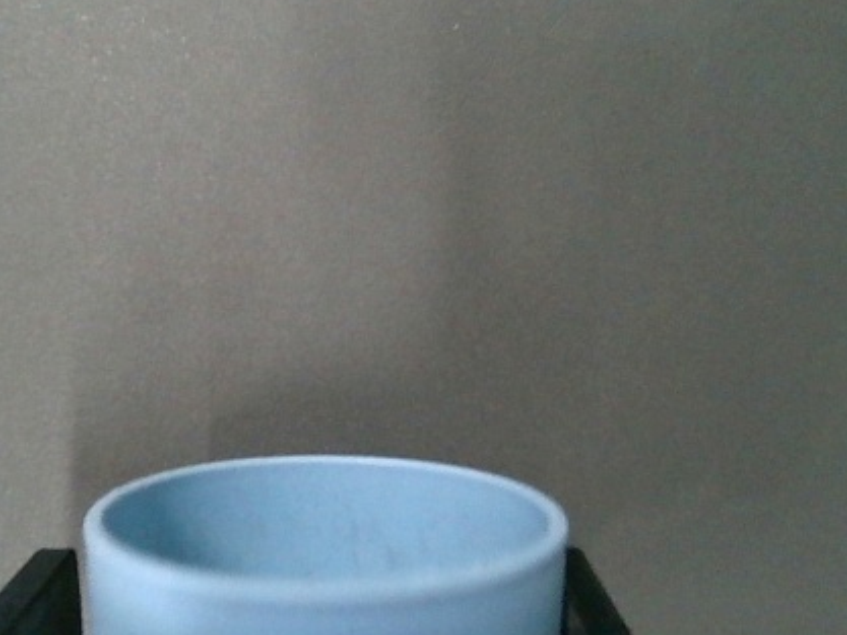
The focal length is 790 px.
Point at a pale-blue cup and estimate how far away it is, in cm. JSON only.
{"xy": [311, 619], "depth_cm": 10.5}
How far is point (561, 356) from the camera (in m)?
0.171
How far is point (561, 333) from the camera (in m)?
0.172
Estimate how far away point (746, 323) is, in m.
0.171
